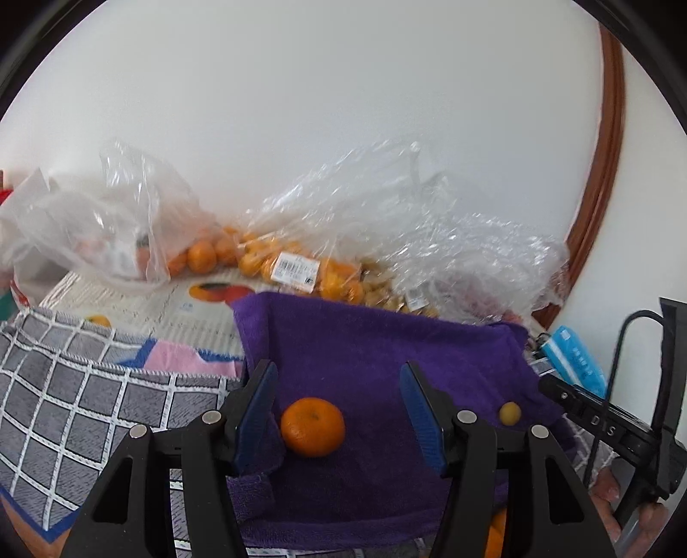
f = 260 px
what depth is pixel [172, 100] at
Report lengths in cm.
24.2 centimeters.
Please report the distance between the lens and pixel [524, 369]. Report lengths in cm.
26.3 centimeters.
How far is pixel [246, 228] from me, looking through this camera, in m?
0.321 meters.
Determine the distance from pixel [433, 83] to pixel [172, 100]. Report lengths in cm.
38.9 centimeters.
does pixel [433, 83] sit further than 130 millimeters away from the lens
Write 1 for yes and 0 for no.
1
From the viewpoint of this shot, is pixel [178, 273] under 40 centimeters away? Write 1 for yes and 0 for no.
1
